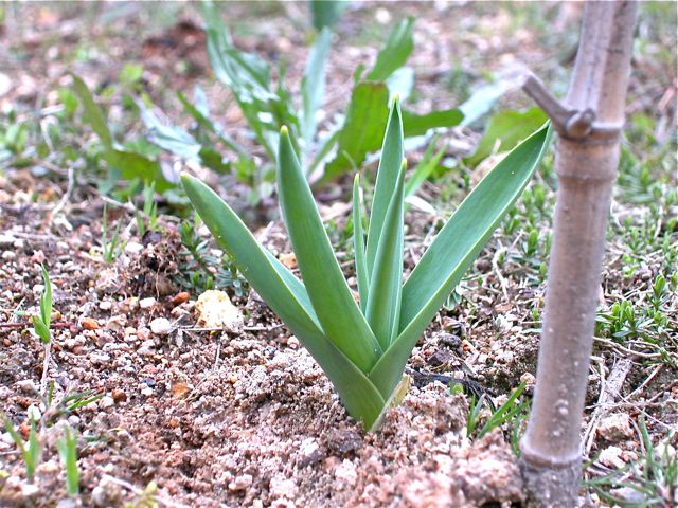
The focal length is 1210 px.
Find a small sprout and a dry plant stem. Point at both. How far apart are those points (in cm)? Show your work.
Small sprout: pixel (45, 310), depth ≈ 46.3 cm
Dry plant stem: pixel (46, 367), depth ≈ 46.2 cm
Gap across the image ≈ 2.2 cm
Depth gap = 46.3 - 46.2 = 0.1 cm
Total distance = √(gap across the image² + depth gap²) = √(2.2² + 0.1²) = 2.2 cm
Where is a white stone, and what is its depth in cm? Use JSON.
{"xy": [218, 312], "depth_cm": 51.6}
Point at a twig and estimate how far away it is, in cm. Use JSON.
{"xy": [607, 397], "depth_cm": 46.6}
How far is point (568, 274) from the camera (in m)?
0.372
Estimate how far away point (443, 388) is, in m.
0.452
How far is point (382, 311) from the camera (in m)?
0.424
